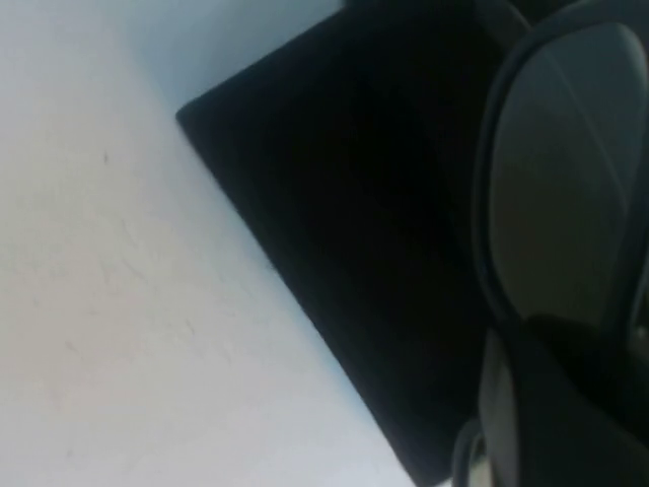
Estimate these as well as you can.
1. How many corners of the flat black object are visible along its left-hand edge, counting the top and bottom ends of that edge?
Two corners
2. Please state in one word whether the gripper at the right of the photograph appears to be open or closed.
Unclear
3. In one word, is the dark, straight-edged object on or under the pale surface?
On
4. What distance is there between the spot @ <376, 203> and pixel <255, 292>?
About 6.3 cm
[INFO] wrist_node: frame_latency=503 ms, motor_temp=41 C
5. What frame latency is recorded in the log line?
The recorded frame latency is 503 ms.
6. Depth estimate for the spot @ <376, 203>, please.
About 23.7 cm
